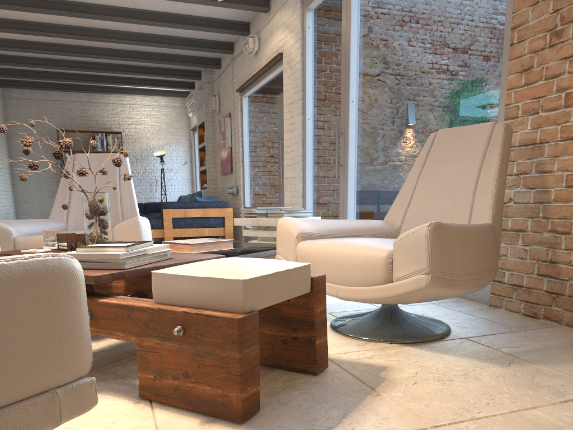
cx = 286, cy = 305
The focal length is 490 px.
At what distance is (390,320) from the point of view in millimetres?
2291

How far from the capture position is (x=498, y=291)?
279cm

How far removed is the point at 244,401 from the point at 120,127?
37.1 ft

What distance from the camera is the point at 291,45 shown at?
5.39m

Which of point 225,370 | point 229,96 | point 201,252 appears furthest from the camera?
point 229,96

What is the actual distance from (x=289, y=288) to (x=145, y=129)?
1108 centimetres

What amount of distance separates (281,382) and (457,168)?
1509mm

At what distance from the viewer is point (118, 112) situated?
36.3ft

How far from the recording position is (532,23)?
2.43 meters

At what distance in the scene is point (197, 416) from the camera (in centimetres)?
143

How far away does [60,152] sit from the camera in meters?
2.08

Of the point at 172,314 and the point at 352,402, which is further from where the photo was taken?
the point at 352,402

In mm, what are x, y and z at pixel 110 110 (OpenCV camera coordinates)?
(-3965, -4400, 10990)

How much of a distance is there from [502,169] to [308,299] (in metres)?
1.27

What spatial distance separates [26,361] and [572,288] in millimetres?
2364

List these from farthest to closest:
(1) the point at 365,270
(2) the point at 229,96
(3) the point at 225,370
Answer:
(2) the point at 229,96
(1) the point at 365,270
(3) the point at 225,370

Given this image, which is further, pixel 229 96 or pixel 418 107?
pixel 229 96

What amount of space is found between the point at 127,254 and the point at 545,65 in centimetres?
218

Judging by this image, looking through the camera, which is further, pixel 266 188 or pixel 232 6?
pixel 266 188

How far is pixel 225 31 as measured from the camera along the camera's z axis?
6645 millimetres

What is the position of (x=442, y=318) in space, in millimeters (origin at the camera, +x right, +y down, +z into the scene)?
(830, 65, 2597)

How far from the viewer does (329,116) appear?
191 inches

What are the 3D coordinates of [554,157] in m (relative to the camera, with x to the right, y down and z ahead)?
(1.31, -0.73, 2.38)
